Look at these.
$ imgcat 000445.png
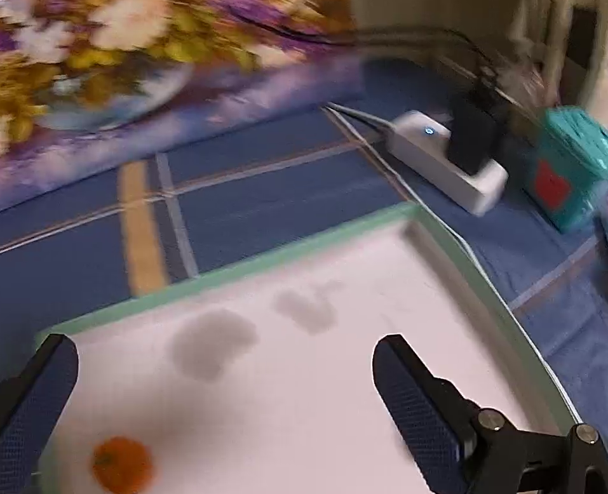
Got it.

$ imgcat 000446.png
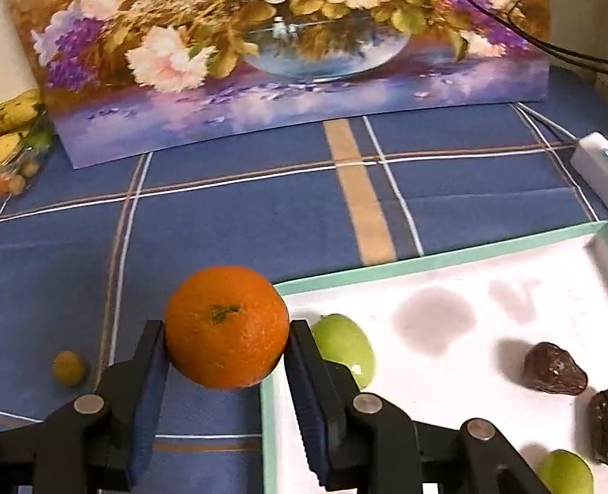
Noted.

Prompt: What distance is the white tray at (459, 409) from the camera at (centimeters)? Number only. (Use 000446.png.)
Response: 22.0

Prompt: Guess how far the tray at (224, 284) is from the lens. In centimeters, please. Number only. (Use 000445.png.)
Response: 25.7

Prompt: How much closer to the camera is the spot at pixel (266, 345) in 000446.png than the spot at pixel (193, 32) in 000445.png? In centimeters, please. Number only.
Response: 22.3

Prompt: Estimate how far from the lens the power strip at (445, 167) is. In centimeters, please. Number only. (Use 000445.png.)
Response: 32.7

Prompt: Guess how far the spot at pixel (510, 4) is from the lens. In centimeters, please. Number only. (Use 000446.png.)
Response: 32.1

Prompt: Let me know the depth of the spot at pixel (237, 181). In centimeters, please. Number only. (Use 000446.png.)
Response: 35.1

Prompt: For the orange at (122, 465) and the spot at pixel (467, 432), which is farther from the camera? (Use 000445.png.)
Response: orange at (122, 465)

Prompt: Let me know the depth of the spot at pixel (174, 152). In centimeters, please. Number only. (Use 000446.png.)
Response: 39.2

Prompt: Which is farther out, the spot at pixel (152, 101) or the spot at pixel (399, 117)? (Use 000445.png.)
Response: spot at pixel (399, 117)

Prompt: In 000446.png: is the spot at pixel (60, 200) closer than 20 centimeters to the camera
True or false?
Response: false

